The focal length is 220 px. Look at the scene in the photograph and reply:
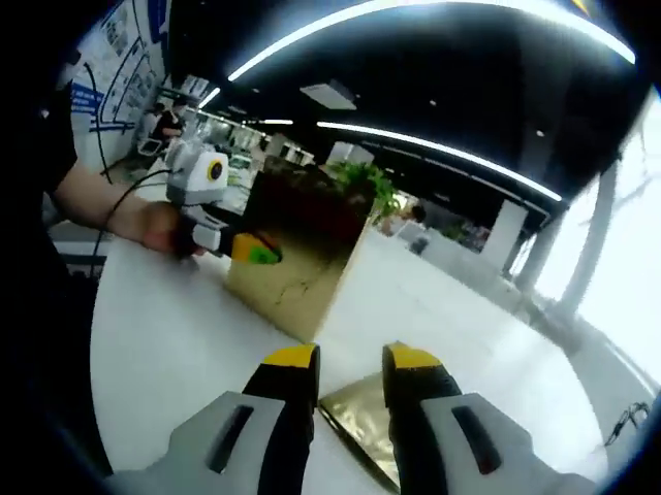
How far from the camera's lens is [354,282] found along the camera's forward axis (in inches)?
18.29

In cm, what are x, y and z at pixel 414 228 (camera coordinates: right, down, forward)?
(91.8, -26.1, 294.0)

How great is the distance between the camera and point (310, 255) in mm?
210

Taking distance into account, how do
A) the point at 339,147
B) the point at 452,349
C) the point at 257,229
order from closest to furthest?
the point at 257,229
the point at 452,349
the point at 339,147

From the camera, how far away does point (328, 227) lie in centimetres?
20.0

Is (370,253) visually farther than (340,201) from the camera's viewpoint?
Yes

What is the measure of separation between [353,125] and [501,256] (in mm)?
4802

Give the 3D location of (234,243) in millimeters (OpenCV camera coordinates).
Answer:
(-114, -3, 201)

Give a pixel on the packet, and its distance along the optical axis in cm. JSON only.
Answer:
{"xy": [364, 431], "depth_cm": 13.5}

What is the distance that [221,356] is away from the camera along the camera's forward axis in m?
0.155

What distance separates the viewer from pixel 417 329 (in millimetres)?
372

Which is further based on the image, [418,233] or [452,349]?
[418,233]

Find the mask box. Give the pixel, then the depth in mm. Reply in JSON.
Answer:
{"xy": [300, 263], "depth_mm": 214}

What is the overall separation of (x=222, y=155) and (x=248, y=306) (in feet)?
0.636

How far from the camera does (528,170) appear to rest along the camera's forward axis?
275.4 cm

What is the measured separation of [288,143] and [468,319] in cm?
611.6

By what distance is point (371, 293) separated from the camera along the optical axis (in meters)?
0.444

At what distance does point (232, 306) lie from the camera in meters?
0.225

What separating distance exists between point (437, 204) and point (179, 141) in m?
5.572
